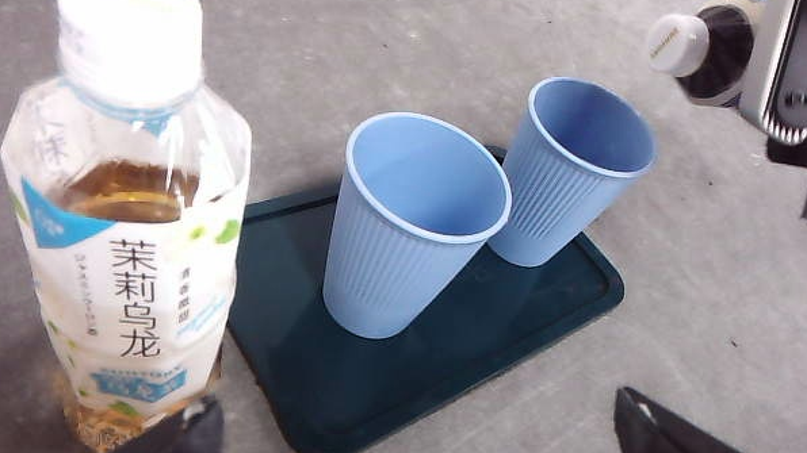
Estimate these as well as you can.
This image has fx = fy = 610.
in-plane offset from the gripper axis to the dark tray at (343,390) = 1.7in left / 4.3in down
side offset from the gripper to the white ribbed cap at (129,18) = 2.5in left
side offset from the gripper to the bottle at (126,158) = 2.9in left
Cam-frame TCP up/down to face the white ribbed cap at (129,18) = Up
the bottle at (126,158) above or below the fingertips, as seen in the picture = Above
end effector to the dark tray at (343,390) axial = 7.0in
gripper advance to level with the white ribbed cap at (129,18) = 1.6in
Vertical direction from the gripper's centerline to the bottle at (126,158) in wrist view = Up
